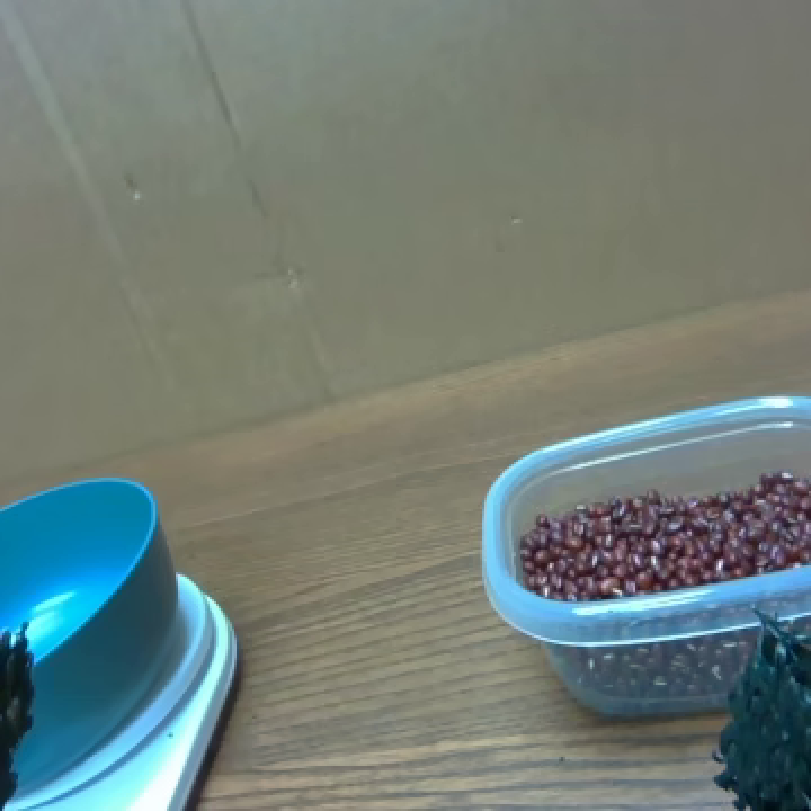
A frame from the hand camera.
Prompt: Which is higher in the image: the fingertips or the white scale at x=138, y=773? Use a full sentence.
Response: The fingertips are higher in the image.

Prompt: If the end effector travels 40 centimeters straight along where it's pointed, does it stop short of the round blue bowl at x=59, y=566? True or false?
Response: false

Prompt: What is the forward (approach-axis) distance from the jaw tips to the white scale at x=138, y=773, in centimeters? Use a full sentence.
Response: The gripper's remaining advance to be level with the white scale at x=138, y=773 is 14.5 centimeters.

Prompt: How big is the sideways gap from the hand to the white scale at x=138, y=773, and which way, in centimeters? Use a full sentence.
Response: The side-to-side move that centers the gripper on the white scale at x=138, y=773 is 10.9 centimeters to the left.

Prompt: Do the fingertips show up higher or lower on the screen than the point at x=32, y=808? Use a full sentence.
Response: The fingertips are higher in the image.

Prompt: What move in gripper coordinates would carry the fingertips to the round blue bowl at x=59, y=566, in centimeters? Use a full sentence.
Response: The hand-frame displacement from the fingertips to the round blue bowl at x=59, y=566 is 18.6 centimeters to the left, 18.0 centimeters down and 25.8 centimeters forward.

